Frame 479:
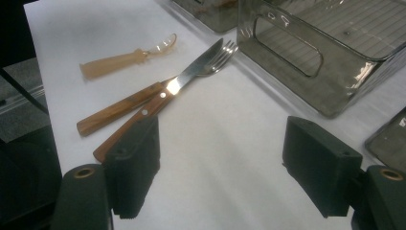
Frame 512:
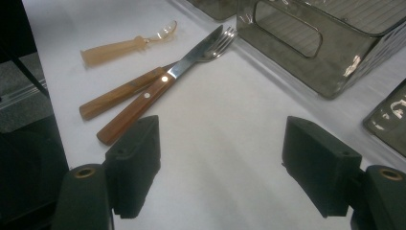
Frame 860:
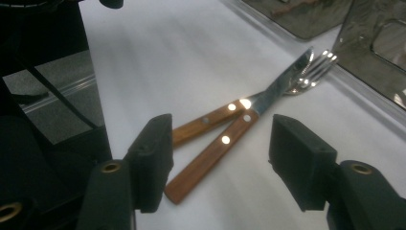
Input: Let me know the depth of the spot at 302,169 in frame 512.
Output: 0.085 m
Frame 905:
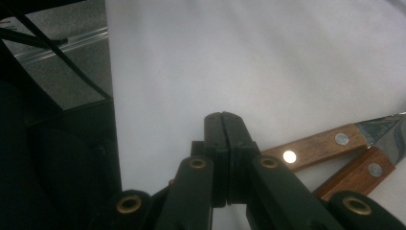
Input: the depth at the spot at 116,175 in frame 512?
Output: 0.066 m
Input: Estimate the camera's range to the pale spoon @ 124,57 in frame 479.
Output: 0.269 m
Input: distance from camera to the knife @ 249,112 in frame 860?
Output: 0.179 m
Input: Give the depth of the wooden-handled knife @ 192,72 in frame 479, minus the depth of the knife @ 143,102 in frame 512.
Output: 0.033 m
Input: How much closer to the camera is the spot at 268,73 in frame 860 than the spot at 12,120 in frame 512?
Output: 0.793 m
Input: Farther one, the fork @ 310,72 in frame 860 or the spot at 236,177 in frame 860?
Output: the fork @ 310,72 in frame 860
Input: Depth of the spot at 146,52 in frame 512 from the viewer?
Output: 0.273 m
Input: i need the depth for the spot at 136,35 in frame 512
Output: 0.294 m
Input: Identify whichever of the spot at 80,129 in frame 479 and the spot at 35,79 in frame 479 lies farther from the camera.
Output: the spot at 35,79 in frame 479
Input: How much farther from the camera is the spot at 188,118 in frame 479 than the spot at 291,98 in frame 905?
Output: 0.093 m
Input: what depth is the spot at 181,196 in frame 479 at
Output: 0.175 m
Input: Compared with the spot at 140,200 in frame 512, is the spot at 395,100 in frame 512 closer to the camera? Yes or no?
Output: no
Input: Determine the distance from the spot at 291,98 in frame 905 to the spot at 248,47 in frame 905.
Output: 0.048 m
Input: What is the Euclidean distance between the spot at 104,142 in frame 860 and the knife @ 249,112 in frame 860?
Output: 0.244 m
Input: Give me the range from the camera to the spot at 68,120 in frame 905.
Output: 0.283 m
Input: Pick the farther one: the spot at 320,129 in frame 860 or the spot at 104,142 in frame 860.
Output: the spot at 104,142 in frame 860
